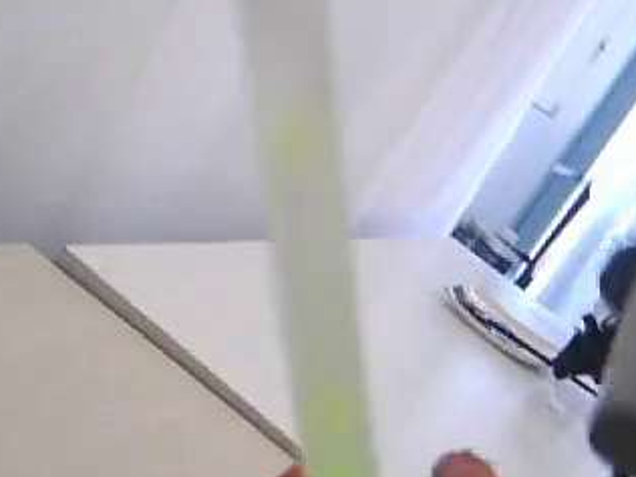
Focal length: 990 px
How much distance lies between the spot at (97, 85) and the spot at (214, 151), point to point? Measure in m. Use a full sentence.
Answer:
The straight-line distance between the spot at (97, 85) and the spot at (214, 151) is 0.296 m.
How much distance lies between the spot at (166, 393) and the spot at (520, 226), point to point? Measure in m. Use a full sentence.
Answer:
The straight-line distance between the spot at (166, 393) and the spot at (520, 226) is 4.366 m.
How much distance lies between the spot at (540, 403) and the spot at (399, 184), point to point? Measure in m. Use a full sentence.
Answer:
The straight-line distance between the spot at (540, 403) and the spot at (399, 184) is 0.625 m.
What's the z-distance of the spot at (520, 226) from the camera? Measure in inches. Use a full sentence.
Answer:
In camera coordinates, the spot at (520, 226) has a depth of 203.0 in.
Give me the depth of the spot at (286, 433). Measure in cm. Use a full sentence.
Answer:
Along the camera's viewing axis, the spot at (286, 433) is 101.7 cm out.
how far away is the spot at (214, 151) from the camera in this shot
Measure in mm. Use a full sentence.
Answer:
The range from the camera to the spot at (214, 151) is 1430 mm.
